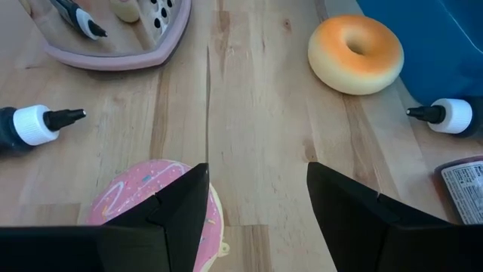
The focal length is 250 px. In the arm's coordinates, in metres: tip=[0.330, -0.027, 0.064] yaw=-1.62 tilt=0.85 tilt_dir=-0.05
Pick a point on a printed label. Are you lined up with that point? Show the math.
Printed label: at (463, 174)
Spot straight below the gripper: (255, 210)
Error right in the picture: about 0.141 m
Error up in the picture: about 0.018 m
Picture right, in the arm's axes = (cos(yaw), sin(yaw)) = (cos(-1.62), sin(-1.62)) = (-0.049, -0.999)
Picture up, in the arm's axes = (-sin(yaw), cos(yaw)) = (0.999, -0.049)
Move = error right * picture right + error up * picture up = 0.141 * (-0.049, -0.999) + 0.018 * (0.999, -0.049) = (0.011, -0.142) m
New position = tip + move = (0.330, -0.027) + (0.011, -0.142) = (0.341, -0.169) m
Distance to move = sqrt(0.011^2 + (-0.142)^2) = 0.142 m
Lined up (within 0.02 m)? 0.142 >= 0.02, so no
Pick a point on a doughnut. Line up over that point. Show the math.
Doughnut: at (356, 54)
Spot straight below the gripper: (255, 210)
Error right in the picture: about 0.095 m
Error up in the picture: about 0.133 m
Picture right, in the arm's axes = (cos(yaw), sin(yaw)) = (cos(-1.62), sin(-1.62)) = (-0.049, -0.999)
Picture up, in the arm's axes = (-sin(yaw), cos(yaw)) = (0.999, -0.049)
Move = error right * picture right + error up * picture up = 0.095 * (-0.049, -0.999) + 0.133 * (0.999, -0.049) = (0.128, -0.101) m
New position = tip + move = (0.330, -0.027) + (0.128, -0.101) = (0.458, -0.128) m
Distance to move = sqrt(0.128^2 + (-0.101)^2) = 0.163 m
Lined up before moving (within 0.02 m)? 0.163 >= 0.02, so no
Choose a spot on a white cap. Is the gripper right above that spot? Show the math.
White cap: at (34, 132)
Spot straight below the gripper: (255, 210)
Error right in the picture: about -0.154 m
Error up in the picture: about 0.046 m
Picture right, in the arm's axes = (cos(yaw), sin(yaw)) = (cos(-1.62), sin(-1.62)) = (-0.049, -0.999)
Picture up, in the arm's axes = (-sin(yaw), cos(yaw)) = (0.999, -0.049)
Move = error right * picture right + error up * picture up = -0.154 * (-0.049, -0.999) + 0.046 * (0.999, -0.049) = (0.054, 0.152) m
New position = tip + move = (0.330, -0.027) + (0.054, 0.152) = (0.384, 0.125) m
Distance to move = sqrt(0.054^2 + 0.152^2) = 0.161 m
Lined up (within 0.02 m)? 0.161 >= 0.02, so no
